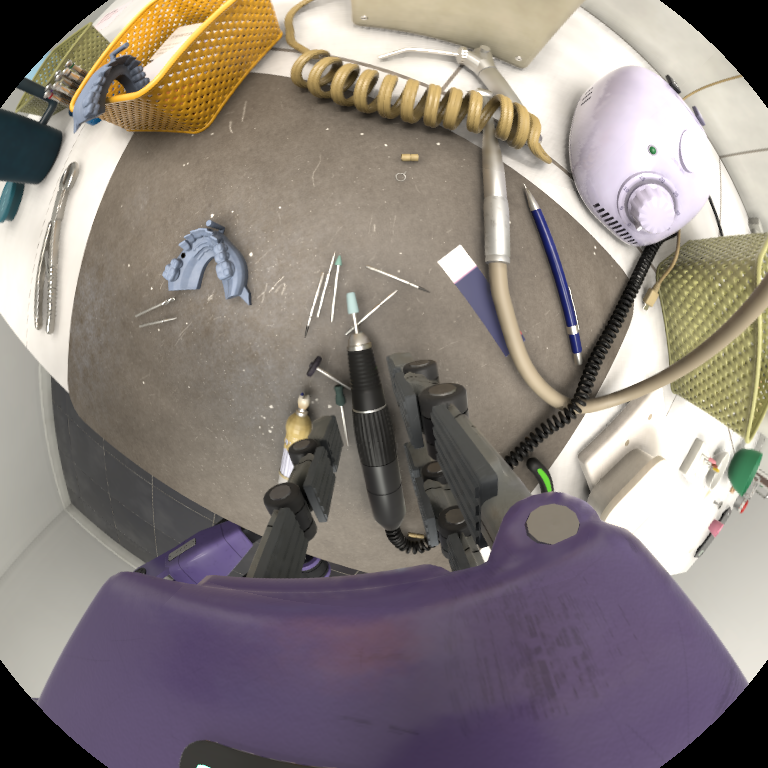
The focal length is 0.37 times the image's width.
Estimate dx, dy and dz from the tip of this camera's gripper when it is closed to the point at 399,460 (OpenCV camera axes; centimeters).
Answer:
(2.0, 3.0, 6.9)

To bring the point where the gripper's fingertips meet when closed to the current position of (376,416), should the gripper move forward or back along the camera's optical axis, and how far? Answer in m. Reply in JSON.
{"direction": "forward", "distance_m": 0.031}

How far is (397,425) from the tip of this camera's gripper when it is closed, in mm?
63

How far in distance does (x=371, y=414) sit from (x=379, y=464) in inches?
1.41

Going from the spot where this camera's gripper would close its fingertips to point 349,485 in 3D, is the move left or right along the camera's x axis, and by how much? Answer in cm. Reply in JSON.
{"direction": "left", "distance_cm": 2.0}

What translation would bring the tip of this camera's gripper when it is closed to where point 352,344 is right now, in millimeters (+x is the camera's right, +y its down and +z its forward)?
(-11, -53, 23)

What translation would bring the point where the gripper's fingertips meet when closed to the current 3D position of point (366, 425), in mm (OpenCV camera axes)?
(-3, -3, 32)

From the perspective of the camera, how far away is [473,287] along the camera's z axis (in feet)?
0.582

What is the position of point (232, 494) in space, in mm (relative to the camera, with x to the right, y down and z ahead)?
(-137, 100, 219)

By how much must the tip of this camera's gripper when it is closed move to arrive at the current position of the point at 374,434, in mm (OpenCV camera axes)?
(2, 3, 33)

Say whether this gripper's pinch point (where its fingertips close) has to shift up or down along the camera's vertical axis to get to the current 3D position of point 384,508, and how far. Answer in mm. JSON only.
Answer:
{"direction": "down", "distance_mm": 62}

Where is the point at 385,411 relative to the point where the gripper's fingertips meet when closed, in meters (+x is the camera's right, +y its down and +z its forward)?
(0.009, -0.012, 0.035)

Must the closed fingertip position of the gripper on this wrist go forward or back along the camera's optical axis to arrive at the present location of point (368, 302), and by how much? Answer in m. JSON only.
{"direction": "forward", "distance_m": 0.034}

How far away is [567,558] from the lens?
0.90 inches

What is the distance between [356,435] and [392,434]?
24 millimetres

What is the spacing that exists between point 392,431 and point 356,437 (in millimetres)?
24

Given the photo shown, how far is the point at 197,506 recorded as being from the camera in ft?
3.742

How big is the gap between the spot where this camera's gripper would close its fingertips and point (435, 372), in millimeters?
53

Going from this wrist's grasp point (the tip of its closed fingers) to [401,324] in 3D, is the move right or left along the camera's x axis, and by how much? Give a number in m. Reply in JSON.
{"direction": "right", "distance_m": 0.019}

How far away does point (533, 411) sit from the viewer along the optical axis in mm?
207
